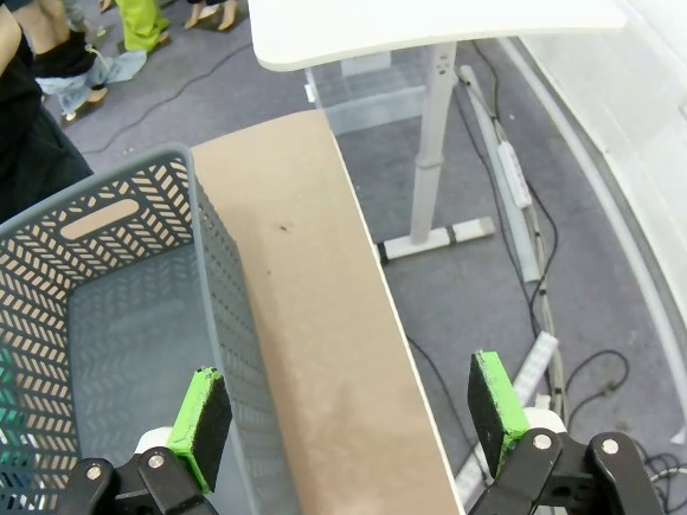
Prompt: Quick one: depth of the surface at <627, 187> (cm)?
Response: That's 126.2 centimetres.

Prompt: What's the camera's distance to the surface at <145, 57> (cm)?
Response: The camera is 190.6 centimetres from the surface at <145, 57>.

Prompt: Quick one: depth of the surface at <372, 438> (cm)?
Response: 31.5 centimetres.

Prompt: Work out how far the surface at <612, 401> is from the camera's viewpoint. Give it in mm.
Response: Close to 1077 millimetres.

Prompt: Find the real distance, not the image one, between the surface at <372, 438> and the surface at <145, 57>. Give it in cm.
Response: ~224.0 centimetres

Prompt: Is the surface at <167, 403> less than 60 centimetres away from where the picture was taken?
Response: yes

